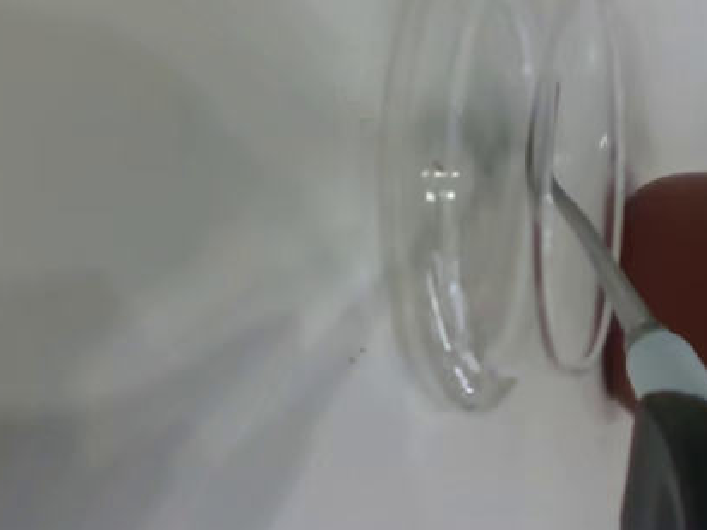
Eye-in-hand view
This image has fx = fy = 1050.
Comparing the point at (x=69, y=361) with the lid seen at (x=445, y=306), the object at greater depth is the lid seen at (x=445, y=306).
Measured from the camera, the closer of the point at (x=618, y=42) and the point at (x=400, y=294) is the point at (x=400, y=294).
From the lens, the point at (x=148, y=280) is about eleven centimetres away.
As the crow flies, the lid seen at (x=445, y=306) to the point at (x=148, y=280) is ten centimetres.
The distance from the camera to the point at (x=404, y=275) is eighteen centimetres.
